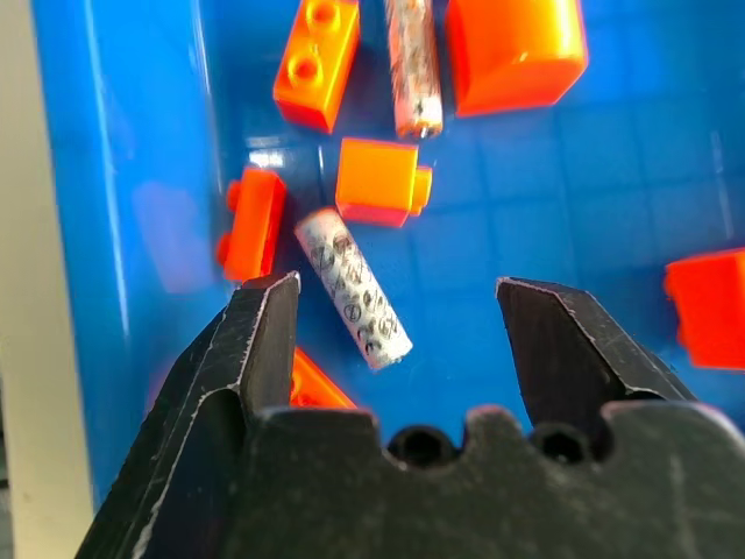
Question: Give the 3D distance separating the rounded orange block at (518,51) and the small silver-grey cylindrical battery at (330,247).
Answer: 70 millimetres

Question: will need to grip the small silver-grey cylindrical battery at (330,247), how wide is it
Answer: 13 millimetres

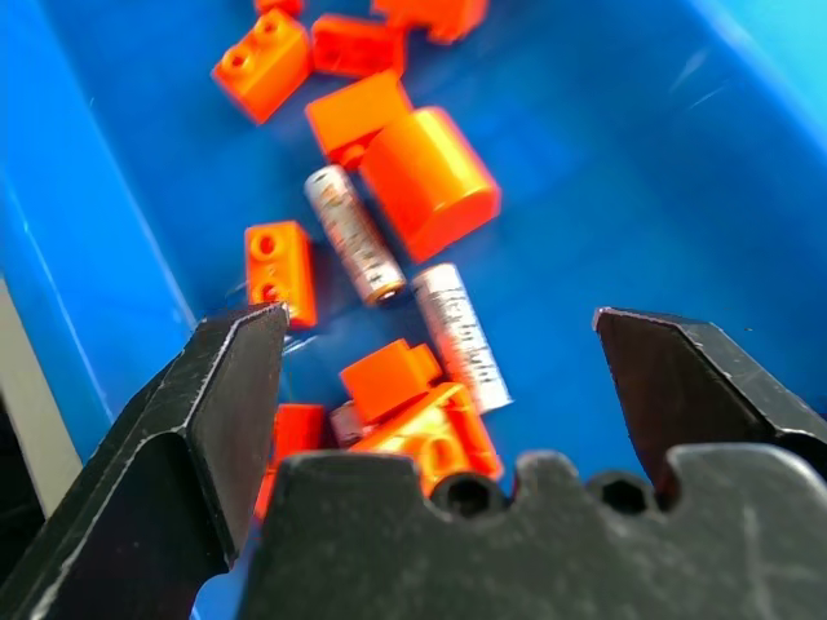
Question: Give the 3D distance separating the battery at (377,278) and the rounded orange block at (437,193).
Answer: 33 millimetres

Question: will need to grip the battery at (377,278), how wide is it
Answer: 14 millimetres

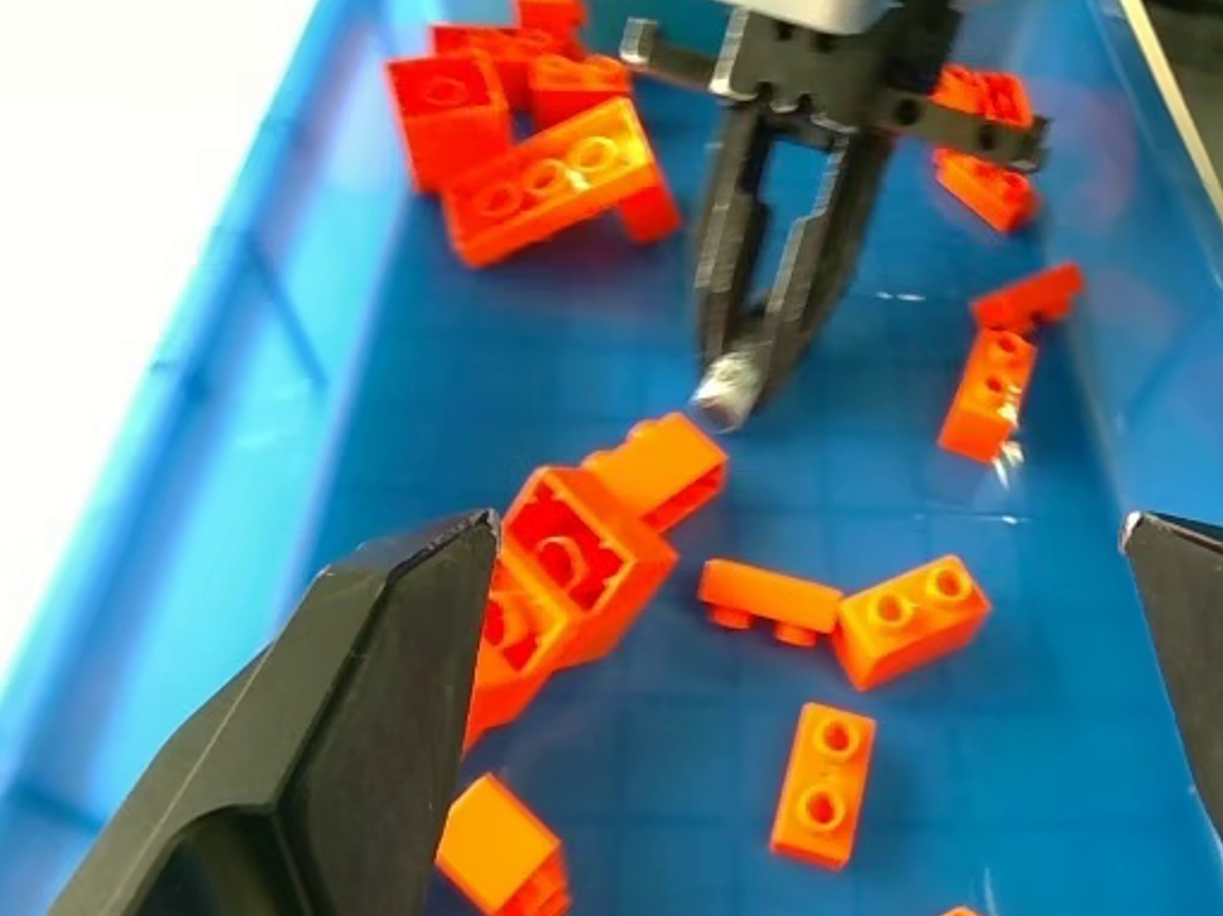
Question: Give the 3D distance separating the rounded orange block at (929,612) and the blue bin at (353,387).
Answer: 153 millimetres

